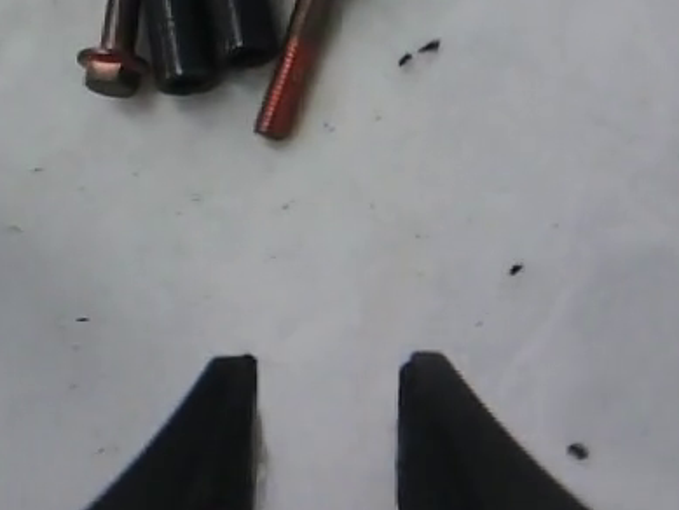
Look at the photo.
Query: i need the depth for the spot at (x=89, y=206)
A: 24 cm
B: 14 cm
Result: A
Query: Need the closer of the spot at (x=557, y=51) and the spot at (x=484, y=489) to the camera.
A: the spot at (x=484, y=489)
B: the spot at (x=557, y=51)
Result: A
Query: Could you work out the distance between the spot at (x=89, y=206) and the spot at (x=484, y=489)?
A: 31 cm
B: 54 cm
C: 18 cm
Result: C
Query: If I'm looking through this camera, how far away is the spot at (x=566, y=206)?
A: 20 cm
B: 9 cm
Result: A
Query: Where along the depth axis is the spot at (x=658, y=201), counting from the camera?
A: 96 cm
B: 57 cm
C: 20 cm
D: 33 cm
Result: C
